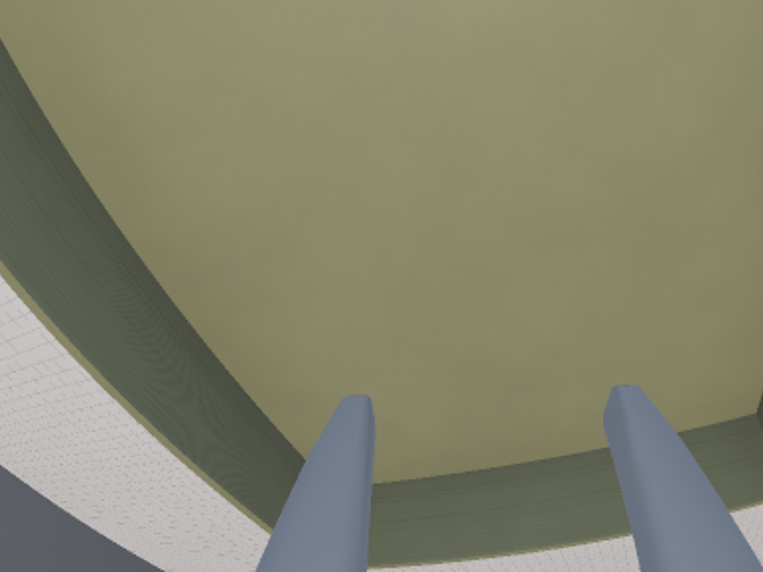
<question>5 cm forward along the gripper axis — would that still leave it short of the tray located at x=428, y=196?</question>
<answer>Yes.</answer>
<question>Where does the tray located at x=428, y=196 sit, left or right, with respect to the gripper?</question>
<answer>Left.</answer>
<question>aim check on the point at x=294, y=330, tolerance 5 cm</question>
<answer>No.</answer>
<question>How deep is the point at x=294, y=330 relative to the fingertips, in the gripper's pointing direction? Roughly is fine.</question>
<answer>8 cm.</answer>
